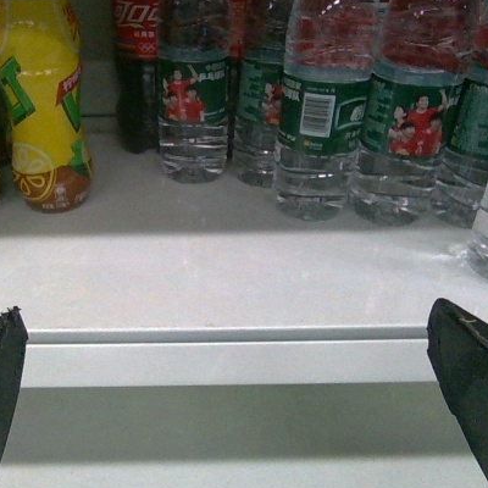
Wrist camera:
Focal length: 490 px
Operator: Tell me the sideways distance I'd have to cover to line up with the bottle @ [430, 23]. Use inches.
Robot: 6.3 inches to the right.
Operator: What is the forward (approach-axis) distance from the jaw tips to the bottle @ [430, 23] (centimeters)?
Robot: 27.4 centimeters.
